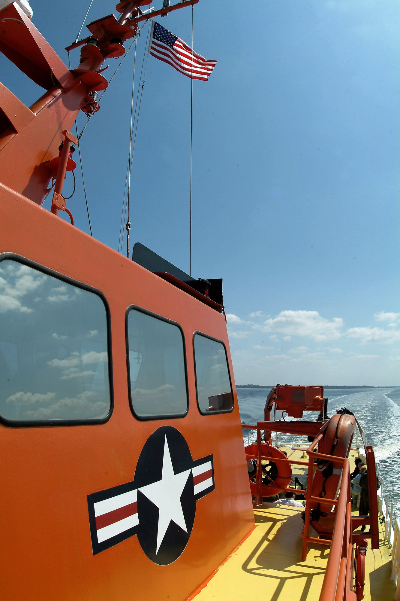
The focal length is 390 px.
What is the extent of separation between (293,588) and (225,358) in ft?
6.83

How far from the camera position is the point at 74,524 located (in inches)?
69.3

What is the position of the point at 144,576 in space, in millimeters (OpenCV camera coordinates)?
(-318, 1583, 2238)

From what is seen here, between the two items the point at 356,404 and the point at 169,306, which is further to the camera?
the point at 356,404

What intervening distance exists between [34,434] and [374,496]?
16.2ft

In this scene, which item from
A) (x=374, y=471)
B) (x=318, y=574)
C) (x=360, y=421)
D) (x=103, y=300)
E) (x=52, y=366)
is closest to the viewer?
(x=52, y=366)

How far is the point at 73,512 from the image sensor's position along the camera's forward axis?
5.80 ft

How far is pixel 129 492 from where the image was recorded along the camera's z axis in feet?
7.11

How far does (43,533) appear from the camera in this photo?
5.24 ft

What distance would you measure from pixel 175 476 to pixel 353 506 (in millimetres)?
7970

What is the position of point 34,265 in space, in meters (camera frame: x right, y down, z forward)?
(-0.76, -0.16, 1.80)

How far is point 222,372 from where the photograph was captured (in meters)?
3.99

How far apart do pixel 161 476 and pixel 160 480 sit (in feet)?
0.11

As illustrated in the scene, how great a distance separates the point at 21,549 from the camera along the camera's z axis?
1.49 metres

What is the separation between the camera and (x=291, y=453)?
1409cm

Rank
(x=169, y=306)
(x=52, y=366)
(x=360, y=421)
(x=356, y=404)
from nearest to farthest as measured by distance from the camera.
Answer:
(x=52, y=366) < (x=169, y=306) < (x=360, y=421) < (x=356, y=404)

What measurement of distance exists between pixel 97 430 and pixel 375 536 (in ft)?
15.6

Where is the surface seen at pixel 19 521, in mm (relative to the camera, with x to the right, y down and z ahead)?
(-694, 850, 1501)

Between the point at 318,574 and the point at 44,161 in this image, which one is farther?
the point at 318,574

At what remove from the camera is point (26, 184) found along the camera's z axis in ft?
10.1

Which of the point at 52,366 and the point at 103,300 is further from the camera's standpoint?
the point at 103,300

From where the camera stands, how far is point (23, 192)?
3.08 metres

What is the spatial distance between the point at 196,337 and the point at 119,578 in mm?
1830
